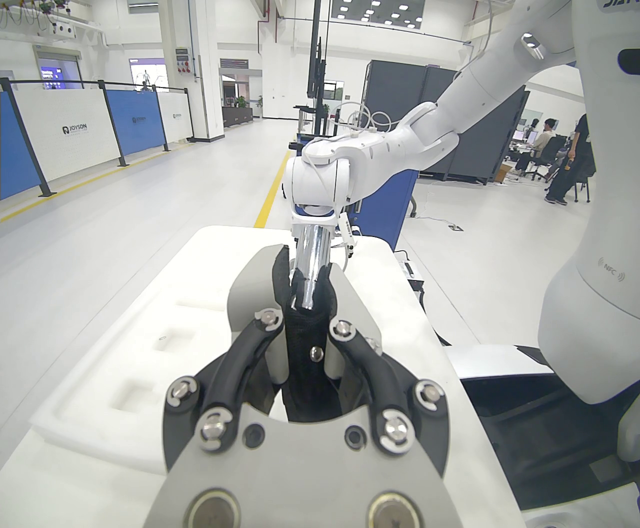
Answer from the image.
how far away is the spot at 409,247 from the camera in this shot Its depth is about 210.3 centimetres.
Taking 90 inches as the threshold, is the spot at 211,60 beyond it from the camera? Yes.
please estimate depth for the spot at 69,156 Close to 278.8 centimetres.
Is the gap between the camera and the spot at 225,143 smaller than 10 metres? Yes.
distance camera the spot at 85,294 Estimated at 130.5 centimetres.
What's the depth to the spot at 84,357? It's about 31.3 centimetres away.
